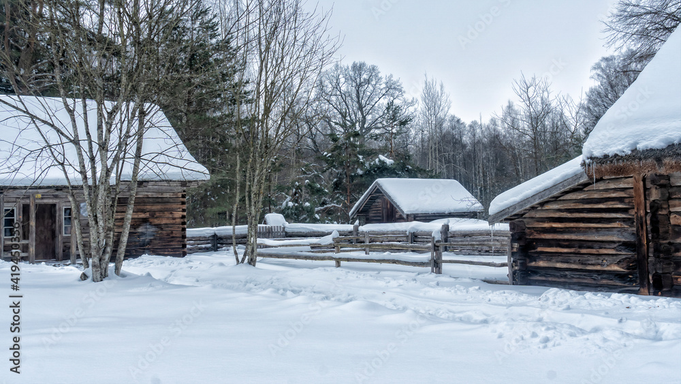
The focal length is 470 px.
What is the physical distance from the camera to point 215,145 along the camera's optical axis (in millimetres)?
25062

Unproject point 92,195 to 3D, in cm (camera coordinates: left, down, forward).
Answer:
(460, 6, 866)

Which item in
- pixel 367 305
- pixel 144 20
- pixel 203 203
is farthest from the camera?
pixel 203 203

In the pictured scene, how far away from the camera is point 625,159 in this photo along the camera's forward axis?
813 cm

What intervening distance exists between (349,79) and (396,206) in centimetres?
1722

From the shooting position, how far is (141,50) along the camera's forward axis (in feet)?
28.0

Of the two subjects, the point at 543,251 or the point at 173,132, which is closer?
the point at 543,251

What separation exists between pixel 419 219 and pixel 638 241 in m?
16.9

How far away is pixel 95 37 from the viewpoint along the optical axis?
26.6 feet

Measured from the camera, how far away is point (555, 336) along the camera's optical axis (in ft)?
16.8

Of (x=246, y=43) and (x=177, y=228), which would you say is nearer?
(x=246, y=43)

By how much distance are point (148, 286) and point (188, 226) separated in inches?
796

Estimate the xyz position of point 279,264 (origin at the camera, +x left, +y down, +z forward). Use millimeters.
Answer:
(1984, 2350, 15211)

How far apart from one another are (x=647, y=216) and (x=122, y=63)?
9.91 meters

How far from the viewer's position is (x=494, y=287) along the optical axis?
999 cm

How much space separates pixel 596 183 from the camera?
9391mm

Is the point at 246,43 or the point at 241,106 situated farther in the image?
the point at 241,106

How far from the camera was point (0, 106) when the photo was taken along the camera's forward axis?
16.1m

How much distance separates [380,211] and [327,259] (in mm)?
14389

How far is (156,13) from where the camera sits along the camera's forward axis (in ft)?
28.5

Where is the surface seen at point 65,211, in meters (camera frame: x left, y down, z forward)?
(9.06, 0.63, 15.41)

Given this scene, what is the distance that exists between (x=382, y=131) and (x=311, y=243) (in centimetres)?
2290

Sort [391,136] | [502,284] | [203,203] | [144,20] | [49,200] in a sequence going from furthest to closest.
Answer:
1. [391,136]
2. [203,203]
3. [49,200]
4. [502,284]
5. [144,20]
